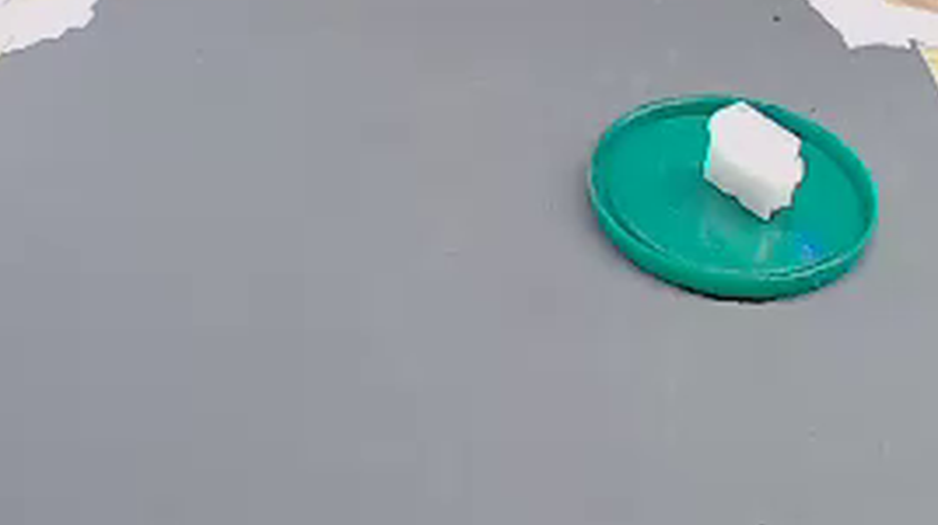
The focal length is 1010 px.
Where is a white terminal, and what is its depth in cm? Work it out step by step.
Pixel: (750, 159)
Edges: (707, 130), (795, 188)
Size in pixels = √((795 − 707)² + (188 − 130)²) = 105 px
Actual size ≈ 3.0 cm
Depth = focal length × actual size / size in pixels = 1010 × 3.0 / 105 = 28.9 cm
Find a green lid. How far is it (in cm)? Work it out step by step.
Pixel: (670, 218)
Edges: (593, 171), (872, 222)
Size in pixels = √((872 − 593)² + (222 − 171)²) = 284 px
Actual size ≈ 8.5 cm
Depth = focal length × actual size / size in pixels = 1010 × 8.5 / 284 = 30.2 cm
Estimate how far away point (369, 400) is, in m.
0.237
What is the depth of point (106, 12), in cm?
38.2
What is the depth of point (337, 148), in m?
0.307
